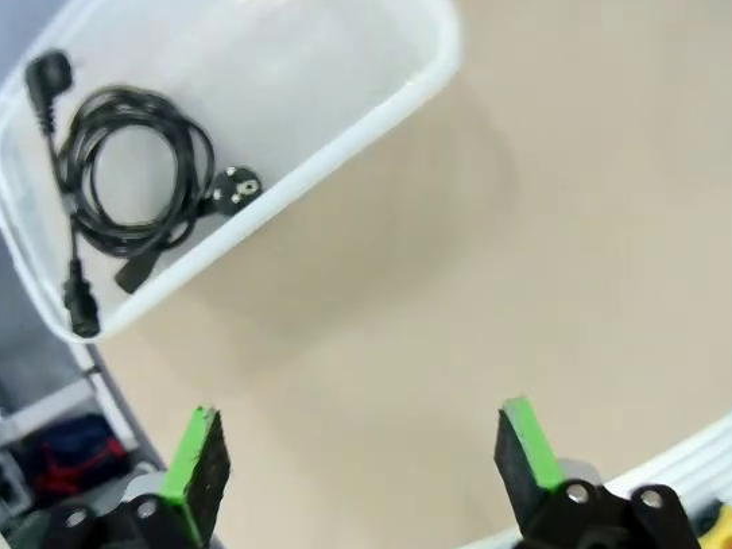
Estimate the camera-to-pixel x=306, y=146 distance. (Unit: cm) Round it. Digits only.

37

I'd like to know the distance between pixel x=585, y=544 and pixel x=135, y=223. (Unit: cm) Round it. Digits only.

40

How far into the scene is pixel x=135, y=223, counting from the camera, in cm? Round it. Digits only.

39

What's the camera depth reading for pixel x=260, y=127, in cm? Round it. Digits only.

37

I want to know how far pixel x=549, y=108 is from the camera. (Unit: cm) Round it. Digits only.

34

